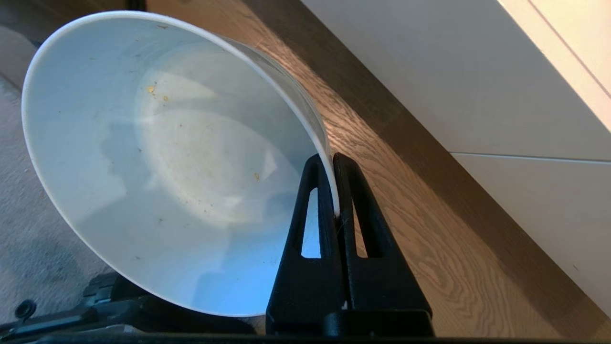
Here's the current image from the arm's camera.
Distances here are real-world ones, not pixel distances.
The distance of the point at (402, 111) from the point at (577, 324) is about 71.7 cm.
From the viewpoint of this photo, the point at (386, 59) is 46.3 cm away.
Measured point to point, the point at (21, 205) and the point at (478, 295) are 101.0 cm apart.
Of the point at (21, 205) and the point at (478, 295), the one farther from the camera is the point at (478, 295).
